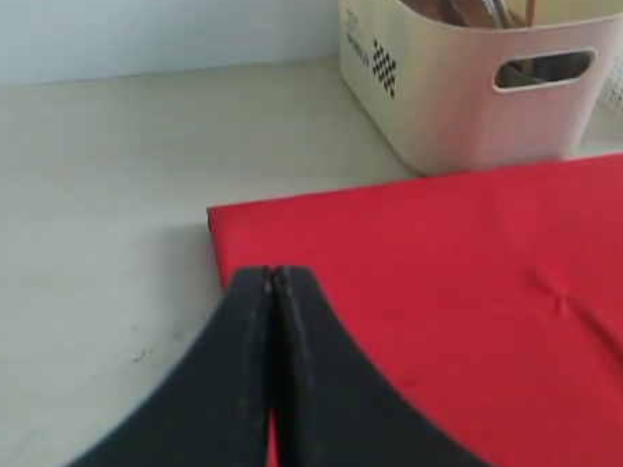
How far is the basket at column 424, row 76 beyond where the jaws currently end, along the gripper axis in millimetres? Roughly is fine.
379 millimeters
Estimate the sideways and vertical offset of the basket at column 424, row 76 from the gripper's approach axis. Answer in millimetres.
Right: 111 millimeters / down: 61 millimeters
